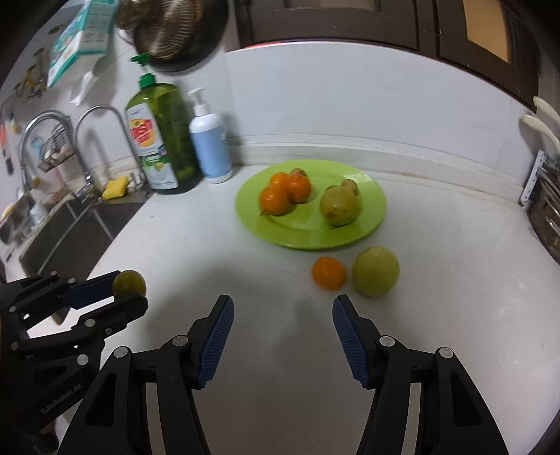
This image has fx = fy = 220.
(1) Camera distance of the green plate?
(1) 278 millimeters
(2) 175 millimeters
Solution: 1
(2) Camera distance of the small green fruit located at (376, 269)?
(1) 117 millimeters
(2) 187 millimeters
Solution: 2
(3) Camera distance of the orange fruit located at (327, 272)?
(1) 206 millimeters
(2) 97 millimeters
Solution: 1
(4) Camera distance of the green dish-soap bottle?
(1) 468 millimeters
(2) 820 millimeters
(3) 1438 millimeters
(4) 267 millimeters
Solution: 4
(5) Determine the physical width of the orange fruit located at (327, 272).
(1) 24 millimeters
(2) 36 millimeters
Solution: 2
